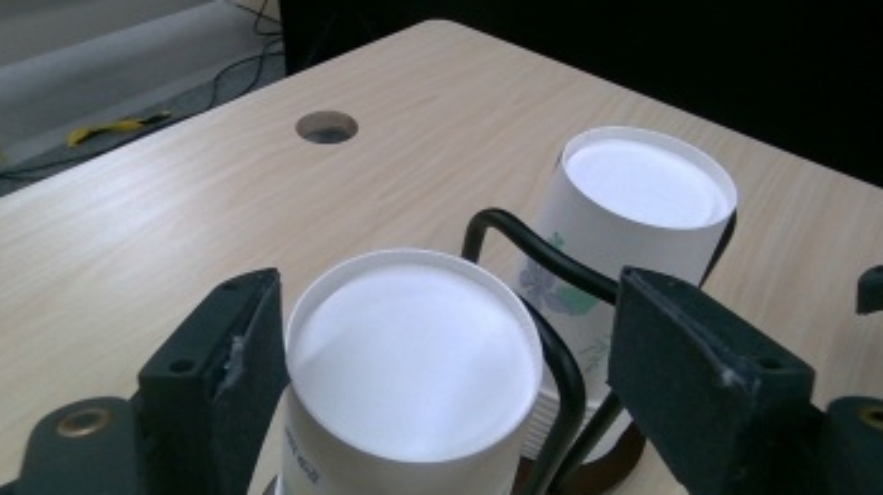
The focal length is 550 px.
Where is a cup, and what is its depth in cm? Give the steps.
Position in the image: (412, 347)
Endpoints: (287, 406), (526, 421)
Size in the image = sqrt((526 - 287)**2 + (421 - 406)**2) = 239 px
Real size ~ 3.9 cm
Distance from the camera = focal length * real size / size in the image = 550 * 3.9 / 239 = 9.0 cm
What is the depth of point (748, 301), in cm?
33.2
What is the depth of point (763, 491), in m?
0.069
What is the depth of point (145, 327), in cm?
29.0
